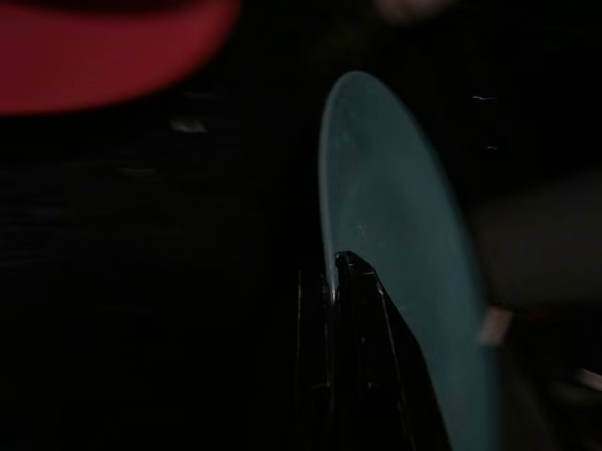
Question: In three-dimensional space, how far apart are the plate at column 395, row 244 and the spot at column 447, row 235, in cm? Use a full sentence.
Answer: Taking depth into account, the plate at column 395, row 244 and the spot at column 447, row 235 are 7.3 centimeters apart.

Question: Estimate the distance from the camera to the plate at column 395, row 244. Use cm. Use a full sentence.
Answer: The distance from the camera to the plate at column 395, row 244 is 19.0 centimeters.

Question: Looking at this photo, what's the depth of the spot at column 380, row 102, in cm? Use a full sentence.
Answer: Along the camera's viewing axis, the spot at column 380, row 102 is 18.9 centimeters out.

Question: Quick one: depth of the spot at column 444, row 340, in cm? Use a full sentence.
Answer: The camera sees the spot at column 444, row 340 at a depth of 21.1 centimeters.

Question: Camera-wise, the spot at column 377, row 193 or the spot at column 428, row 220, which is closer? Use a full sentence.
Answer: Looking at the spot at column 377, row 193 and the spot at column 428, row 220, the camera sits closer to the spot at column 377, row 193.

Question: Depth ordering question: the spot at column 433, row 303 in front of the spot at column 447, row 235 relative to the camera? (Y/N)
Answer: Y

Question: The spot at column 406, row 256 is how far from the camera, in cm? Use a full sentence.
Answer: The spot at column 406, row 256 is at a depth of 19.7 centimeters.

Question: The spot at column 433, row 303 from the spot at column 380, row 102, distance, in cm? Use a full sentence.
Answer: The actual distance between the spot at column 433, row 303 and the spot at column 380, row 102 is close to 11.0 centimeters.

